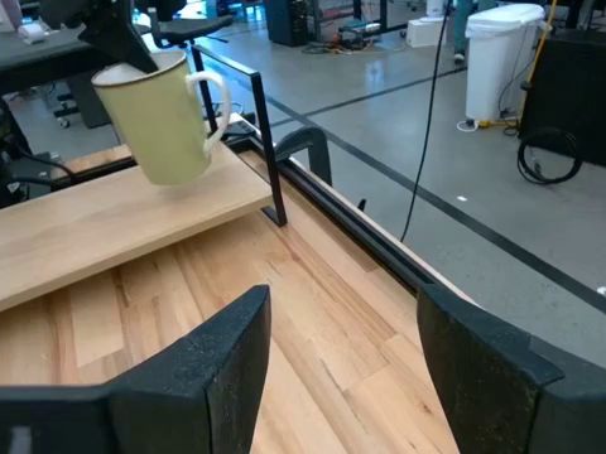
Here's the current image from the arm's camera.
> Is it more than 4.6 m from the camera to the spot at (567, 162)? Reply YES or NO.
NO
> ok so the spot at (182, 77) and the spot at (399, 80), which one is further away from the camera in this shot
The spot at (399, 80) is deeper.
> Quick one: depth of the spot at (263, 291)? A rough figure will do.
Around 0.1 m.
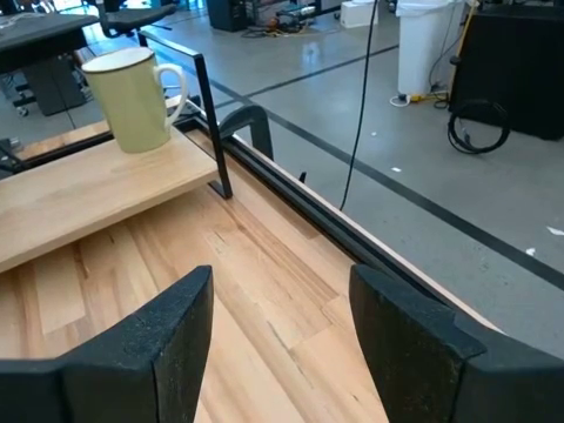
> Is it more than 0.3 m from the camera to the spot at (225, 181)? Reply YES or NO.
YES
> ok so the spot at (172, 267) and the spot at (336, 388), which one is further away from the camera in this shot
The spot at (172, 267) is deeper.
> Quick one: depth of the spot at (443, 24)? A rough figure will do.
Around 2.4 m.
